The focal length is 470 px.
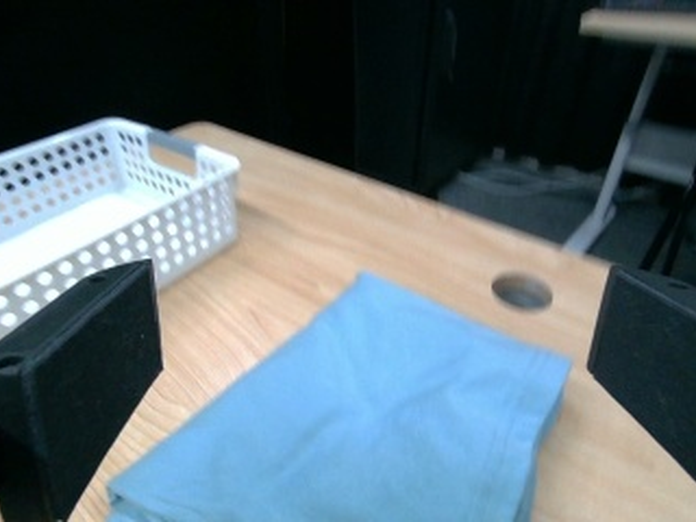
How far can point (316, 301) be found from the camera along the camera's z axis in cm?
40.0

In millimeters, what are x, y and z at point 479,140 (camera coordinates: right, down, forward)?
(572, -527, 2093)

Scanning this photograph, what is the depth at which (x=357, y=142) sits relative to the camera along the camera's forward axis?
5.520ft

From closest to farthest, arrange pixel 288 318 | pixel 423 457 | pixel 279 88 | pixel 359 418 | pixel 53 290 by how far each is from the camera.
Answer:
1. pixel 423 457
2. pixel 359 418
3. pixel 53 290
4. pixel 288 318
5. pixel 279 88

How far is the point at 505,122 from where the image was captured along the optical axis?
2.134 m

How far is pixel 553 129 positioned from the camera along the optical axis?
2.034m

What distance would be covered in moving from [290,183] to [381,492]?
1.326 ft

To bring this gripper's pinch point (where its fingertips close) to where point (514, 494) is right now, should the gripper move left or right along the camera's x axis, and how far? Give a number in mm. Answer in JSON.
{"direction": "right", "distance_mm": 76}

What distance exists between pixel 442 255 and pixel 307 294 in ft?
0.452

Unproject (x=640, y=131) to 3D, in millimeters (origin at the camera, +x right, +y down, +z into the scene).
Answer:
(991, -439, 1642)

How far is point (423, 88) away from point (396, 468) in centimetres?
147.0

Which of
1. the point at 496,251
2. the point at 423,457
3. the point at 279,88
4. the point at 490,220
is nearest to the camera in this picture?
the point at 423,457

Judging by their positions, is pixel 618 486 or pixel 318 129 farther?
pixel 318 129

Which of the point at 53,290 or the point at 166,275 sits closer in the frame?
the point at 53,290

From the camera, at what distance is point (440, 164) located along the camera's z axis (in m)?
1.858

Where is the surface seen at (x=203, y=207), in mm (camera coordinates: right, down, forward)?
(-126, -46, 407)

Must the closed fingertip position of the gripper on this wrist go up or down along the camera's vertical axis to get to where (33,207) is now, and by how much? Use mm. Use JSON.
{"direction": "up", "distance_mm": 62}

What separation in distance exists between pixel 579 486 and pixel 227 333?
0.838 feet

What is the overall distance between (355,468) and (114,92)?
1.210 meters

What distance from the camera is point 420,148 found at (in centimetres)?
167.5

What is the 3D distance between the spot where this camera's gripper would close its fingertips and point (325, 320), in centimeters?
22.9

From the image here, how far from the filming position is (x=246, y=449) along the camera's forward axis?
10.29 inches

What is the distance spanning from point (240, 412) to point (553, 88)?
206.4cm

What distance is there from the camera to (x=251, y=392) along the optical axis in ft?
0.961

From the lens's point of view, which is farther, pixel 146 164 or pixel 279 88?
pixel 279 88

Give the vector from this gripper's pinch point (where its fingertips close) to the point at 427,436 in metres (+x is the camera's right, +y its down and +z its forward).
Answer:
(0.039, 0.088, 0.145)

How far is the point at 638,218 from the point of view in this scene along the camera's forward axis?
6.064ft
